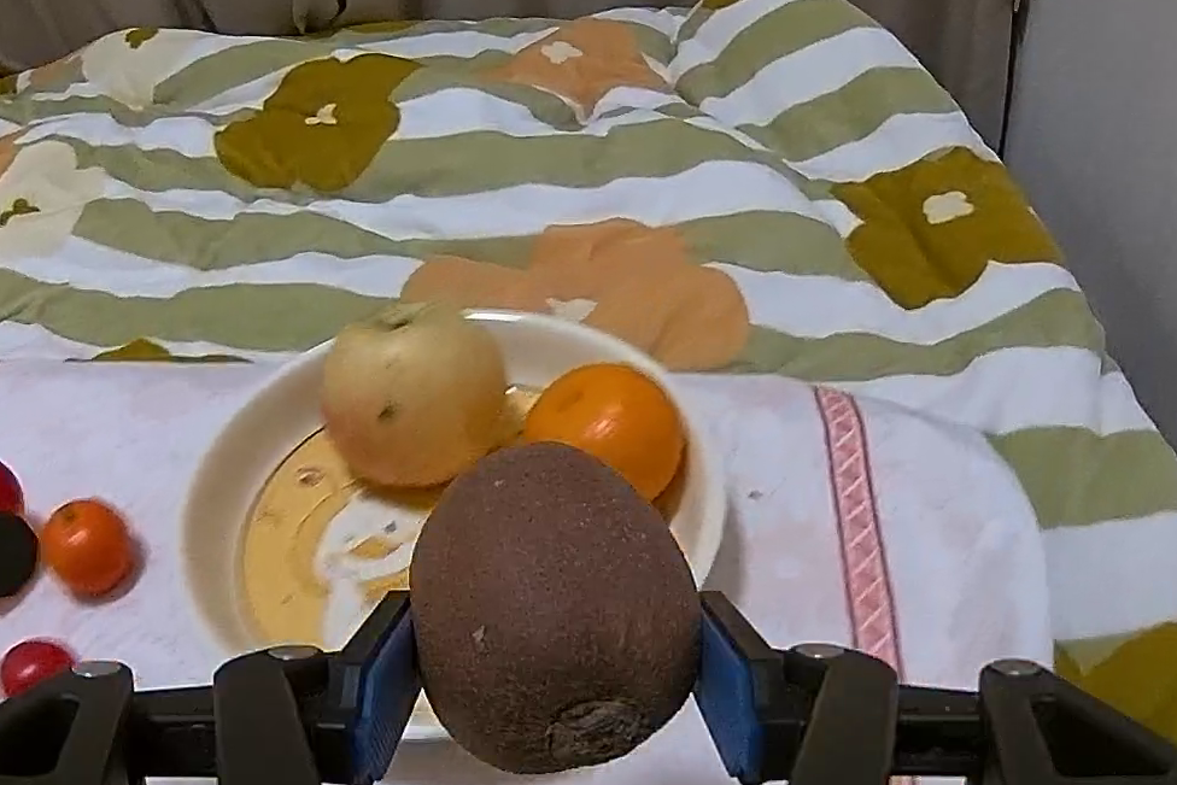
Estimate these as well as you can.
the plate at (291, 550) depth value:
332 mm
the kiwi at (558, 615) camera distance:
119 mm
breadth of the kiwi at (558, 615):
41 mm
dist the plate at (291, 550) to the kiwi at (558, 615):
236 mm
